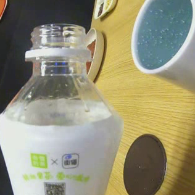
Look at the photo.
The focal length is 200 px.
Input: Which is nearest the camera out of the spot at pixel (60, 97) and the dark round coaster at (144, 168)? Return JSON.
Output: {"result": "spot at pixel (60, 97)"}
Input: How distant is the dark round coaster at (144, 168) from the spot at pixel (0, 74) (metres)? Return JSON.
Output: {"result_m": 0.633}
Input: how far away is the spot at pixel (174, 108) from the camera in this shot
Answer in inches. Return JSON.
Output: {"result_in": 10.6}
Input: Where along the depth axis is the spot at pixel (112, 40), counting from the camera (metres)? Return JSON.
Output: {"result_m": 0.536}
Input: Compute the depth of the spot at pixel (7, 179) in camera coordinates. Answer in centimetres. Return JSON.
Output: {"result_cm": 67.9}
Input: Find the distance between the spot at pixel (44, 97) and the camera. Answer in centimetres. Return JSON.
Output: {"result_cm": 8.2}
